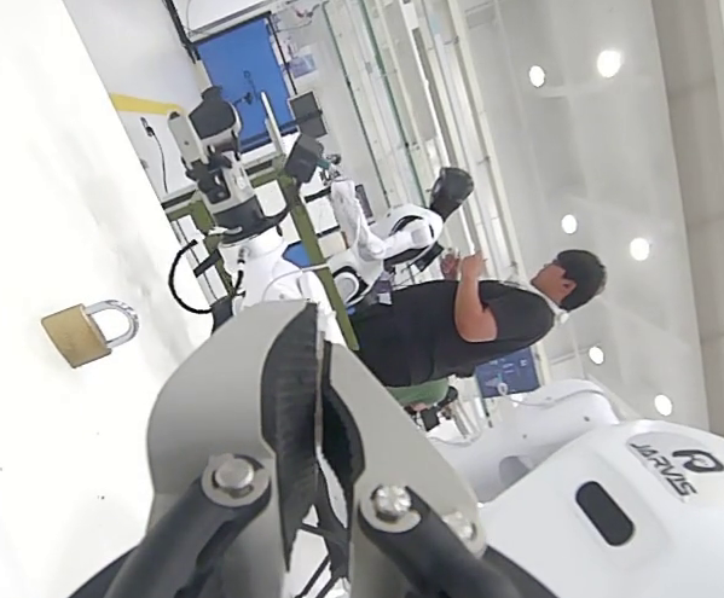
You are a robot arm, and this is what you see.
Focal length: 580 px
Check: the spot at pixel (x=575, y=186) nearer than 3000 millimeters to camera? no
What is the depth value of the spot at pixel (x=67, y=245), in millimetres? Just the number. 501
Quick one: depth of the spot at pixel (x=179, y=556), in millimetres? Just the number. 76
